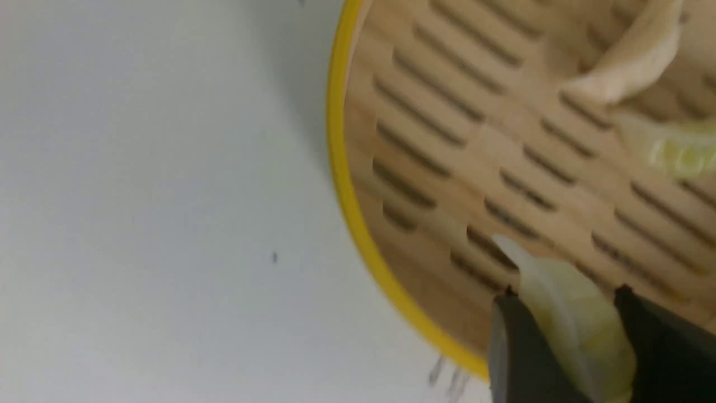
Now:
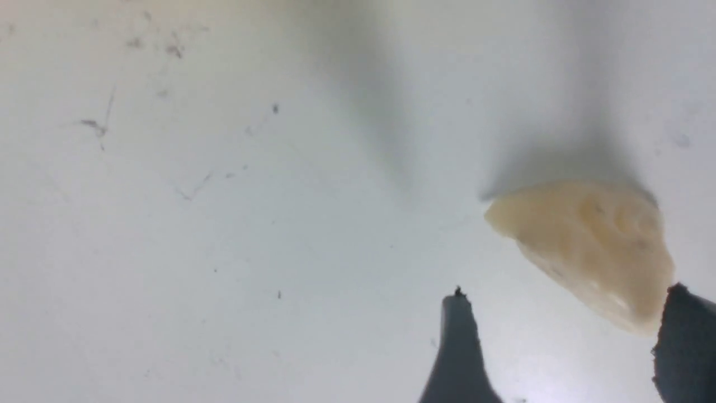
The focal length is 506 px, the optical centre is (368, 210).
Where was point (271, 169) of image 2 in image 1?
out of view
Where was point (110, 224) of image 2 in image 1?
out of view
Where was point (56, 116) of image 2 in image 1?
out of view
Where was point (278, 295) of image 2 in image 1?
out of view
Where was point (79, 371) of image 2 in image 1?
out of view
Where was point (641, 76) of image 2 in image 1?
out of view
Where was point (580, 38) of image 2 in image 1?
out of view
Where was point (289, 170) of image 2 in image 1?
out of view
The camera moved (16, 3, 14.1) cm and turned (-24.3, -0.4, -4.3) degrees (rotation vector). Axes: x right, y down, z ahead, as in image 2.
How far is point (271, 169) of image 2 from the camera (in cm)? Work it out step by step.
Match in image 1: out of view, so can't triangulate
Depth ≈ 15.0 cm
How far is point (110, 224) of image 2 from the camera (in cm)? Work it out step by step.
Match in image 1: out of view, so can't triangulate
Depth ≈ 16.0 cm
